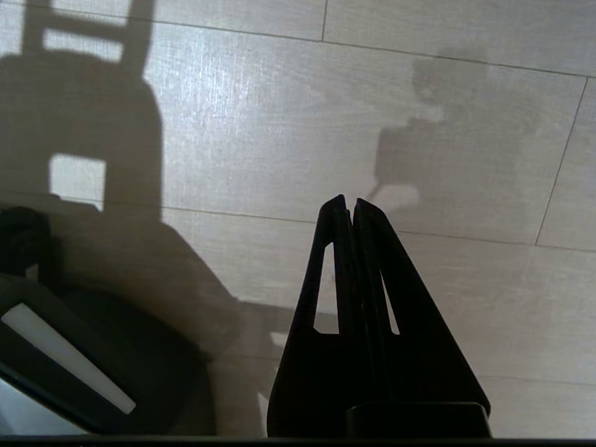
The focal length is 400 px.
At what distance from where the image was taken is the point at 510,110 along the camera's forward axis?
41.4cm

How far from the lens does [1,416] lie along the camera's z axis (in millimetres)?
270

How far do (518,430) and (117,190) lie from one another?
2.054 ft

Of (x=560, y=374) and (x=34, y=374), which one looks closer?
(x=34, y=374)

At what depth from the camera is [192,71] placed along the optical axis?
0.424 meters

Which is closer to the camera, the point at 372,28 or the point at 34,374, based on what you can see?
the point at 34,374

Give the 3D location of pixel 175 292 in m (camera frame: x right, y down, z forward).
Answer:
(-0.153, 0.086, 0.508)

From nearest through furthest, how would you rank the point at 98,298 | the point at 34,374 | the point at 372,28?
the point at 34,374, the point at 372,28, the point at 98,298

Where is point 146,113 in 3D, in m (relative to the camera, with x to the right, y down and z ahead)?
(-0.163, -0.118, 0.440)

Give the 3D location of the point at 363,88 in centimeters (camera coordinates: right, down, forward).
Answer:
(6.9, -14.2, 41.8)

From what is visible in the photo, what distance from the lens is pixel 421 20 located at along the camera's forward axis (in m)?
0.394

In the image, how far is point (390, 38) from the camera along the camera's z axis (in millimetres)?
401

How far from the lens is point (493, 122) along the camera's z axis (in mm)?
419

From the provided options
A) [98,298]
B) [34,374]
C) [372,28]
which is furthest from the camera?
[98,298]

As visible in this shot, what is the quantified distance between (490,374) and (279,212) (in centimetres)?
35.7

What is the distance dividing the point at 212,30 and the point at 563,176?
1.351ft

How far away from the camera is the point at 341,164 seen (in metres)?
0.445

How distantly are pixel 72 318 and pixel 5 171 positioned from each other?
0.834ft

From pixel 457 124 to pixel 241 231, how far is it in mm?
271

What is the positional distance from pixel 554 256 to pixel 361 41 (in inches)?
13.24

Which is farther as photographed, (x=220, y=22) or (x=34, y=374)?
(x=220, y=22)

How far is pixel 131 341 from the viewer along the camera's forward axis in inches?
18.03

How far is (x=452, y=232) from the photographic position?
1.511 ft
